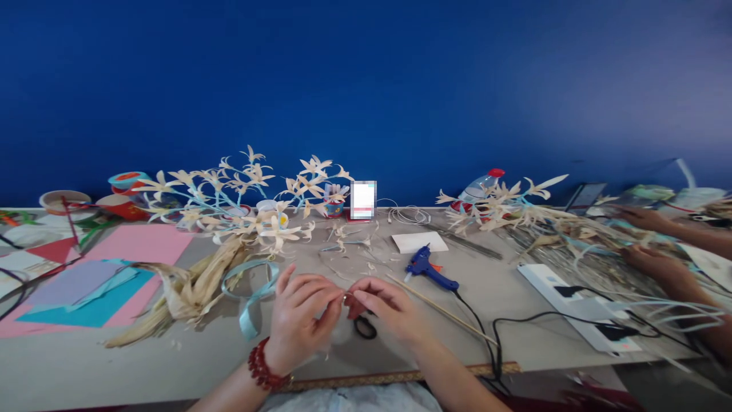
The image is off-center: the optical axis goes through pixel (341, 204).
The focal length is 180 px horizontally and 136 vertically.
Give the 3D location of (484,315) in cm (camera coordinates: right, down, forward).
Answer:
(28.7, 29.7, 35.9)

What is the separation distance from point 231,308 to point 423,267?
0.42 meters

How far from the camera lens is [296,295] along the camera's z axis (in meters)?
0.23

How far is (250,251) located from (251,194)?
0.657ft

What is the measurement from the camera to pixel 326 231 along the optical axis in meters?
0.53

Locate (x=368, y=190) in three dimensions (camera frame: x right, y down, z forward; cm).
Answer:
(8.0, -5.2, 52.6)

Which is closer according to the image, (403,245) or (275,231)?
(275,231)

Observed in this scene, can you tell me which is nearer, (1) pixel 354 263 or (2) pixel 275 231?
(2) pixel 275 231

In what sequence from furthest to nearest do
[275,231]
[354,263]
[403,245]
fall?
[403,245] > [354,263] > [275,231]

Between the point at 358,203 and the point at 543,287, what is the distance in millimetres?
489

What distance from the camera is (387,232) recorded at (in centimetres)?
53.0

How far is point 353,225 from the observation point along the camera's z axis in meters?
0.55

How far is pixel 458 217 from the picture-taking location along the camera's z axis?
0.52m

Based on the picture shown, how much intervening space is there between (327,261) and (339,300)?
21.1 cm

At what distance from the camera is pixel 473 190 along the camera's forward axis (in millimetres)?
542

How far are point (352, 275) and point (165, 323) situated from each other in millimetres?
359

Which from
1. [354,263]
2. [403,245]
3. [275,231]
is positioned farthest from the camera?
[403,245]

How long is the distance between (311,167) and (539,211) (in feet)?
1.57

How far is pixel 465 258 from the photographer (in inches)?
18.69

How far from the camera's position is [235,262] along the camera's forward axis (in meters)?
0.42

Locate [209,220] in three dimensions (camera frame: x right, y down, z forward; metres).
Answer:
(-0.222, 0.036, 0.303)

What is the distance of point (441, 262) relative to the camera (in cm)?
46.0
